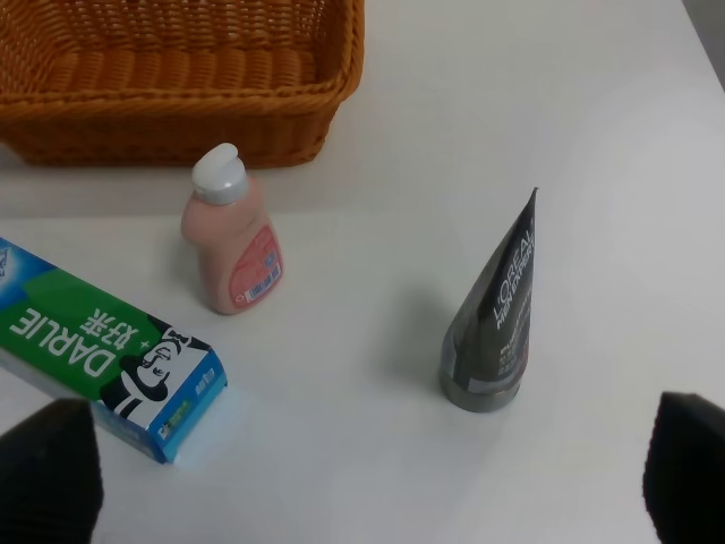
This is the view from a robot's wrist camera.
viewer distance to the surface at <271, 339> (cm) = 43.0
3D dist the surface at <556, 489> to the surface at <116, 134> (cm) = 35.8
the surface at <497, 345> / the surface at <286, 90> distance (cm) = 21.3
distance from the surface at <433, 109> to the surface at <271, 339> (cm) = 24.5
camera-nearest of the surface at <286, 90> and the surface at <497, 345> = surface at <497, 345>
